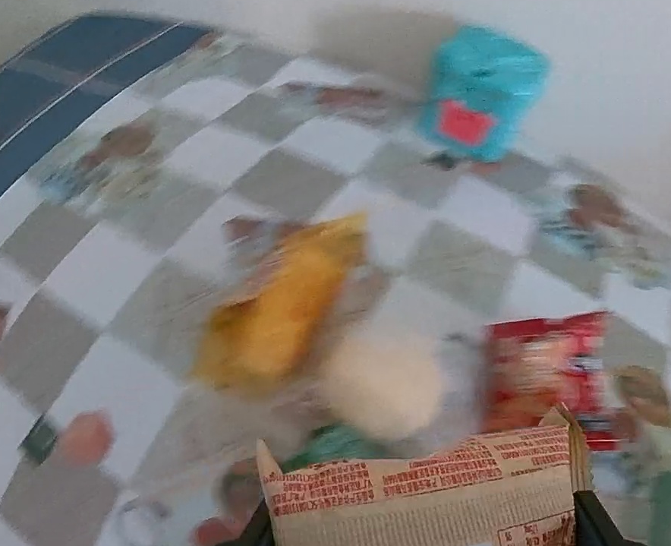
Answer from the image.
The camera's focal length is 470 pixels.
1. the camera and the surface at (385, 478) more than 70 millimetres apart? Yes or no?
Yes.
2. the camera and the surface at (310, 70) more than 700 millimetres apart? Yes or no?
No.
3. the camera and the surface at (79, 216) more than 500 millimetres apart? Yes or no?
No.
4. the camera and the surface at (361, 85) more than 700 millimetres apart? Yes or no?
No.
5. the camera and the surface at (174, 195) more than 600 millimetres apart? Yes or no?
No.
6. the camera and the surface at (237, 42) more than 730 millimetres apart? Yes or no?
No.
